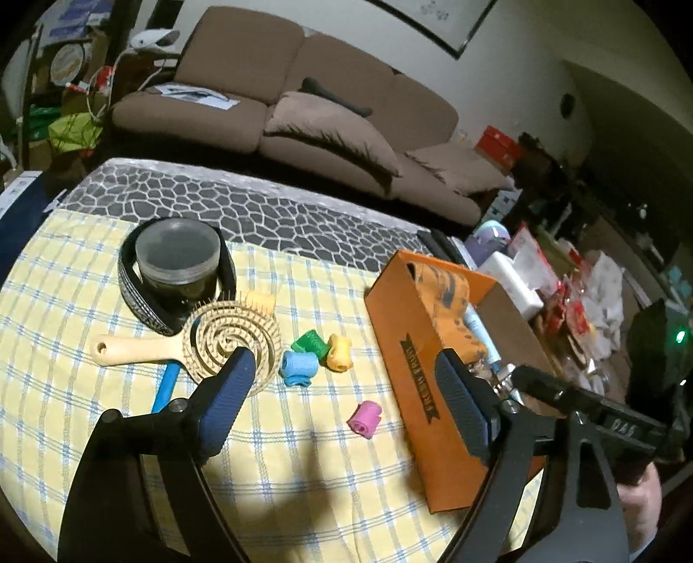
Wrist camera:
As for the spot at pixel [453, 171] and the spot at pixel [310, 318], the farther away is the spot at pixel [453, 171].
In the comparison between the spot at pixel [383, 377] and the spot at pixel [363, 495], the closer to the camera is the spot at pixel [363, 495].
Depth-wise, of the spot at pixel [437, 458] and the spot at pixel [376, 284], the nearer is the spot at pixel [437, 458].
